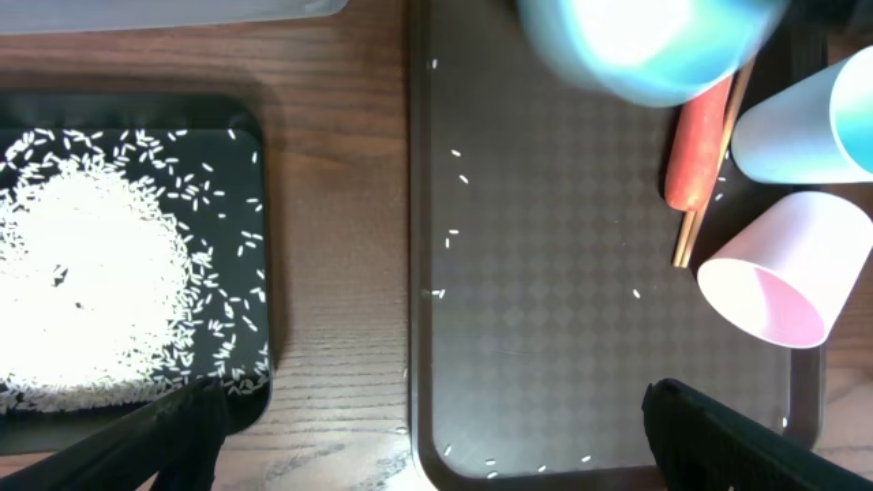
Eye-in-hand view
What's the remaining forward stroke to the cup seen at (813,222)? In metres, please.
0.174 m
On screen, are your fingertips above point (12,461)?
yes
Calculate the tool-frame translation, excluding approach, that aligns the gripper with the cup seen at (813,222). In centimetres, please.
22.6 cm to the right; 3.2 cm down
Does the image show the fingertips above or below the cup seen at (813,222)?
below
